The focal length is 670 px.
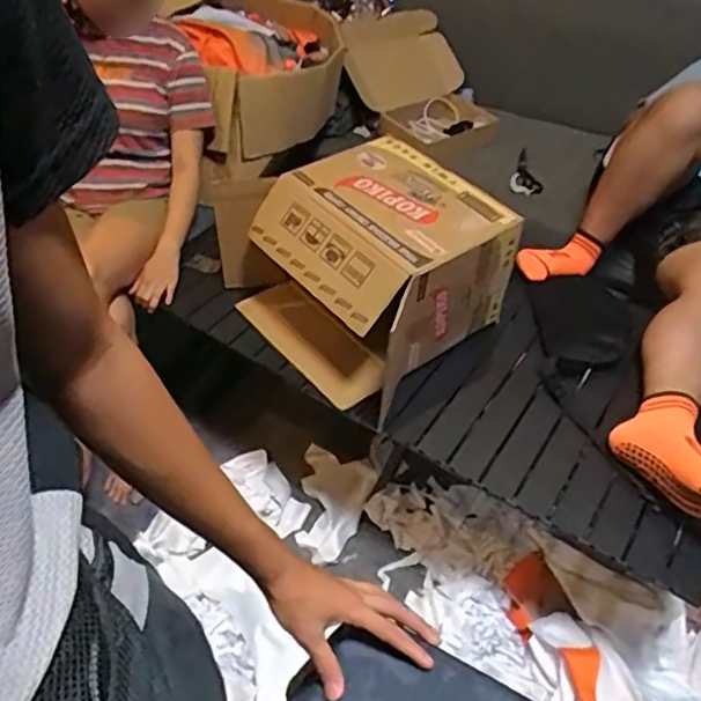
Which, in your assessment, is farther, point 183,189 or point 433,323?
point 183,189

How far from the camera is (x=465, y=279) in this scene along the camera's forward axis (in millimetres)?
1153

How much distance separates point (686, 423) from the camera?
107.9 cm

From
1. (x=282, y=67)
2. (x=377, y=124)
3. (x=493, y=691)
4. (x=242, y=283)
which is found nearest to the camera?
(x=493, y=691)

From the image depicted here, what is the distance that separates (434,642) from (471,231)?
0.737 metres

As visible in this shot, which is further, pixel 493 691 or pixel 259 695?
pixel 259 695

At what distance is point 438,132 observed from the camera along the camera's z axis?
193.8 cm

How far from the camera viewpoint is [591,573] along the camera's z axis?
4.289 feet

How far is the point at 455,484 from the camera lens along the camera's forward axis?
1628mm

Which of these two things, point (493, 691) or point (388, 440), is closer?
point (493, 691)

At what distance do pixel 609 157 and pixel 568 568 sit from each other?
3.232 ft

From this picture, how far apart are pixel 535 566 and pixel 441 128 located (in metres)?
1.223

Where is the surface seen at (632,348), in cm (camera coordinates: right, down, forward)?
(55.1, -0.3, 131.6)

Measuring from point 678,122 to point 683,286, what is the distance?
327mm

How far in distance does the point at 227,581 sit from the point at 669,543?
0.844m

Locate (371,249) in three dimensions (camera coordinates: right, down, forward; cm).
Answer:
(3.5, -16.6, 110.5)

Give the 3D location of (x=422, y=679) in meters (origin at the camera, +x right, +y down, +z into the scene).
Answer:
(0.062, 0.283, 0.579)

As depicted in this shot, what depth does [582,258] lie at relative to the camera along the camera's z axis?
59.33 inches

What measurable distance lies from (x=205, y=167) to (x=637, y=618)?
131.5 cm

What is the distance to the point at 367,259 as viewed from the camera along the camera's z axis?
3.605 ft

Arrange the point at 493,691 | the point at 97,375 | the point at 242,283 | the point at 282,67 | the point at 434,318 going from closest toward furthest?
1. the point at 97,375
2. the point at 493,691
3. the point at 434,318
4. the point at 242,283
5. the point at 282,67

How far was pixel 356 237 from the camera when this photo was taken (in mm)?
1123

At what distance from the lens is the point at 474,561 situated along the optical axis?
1.393 meters
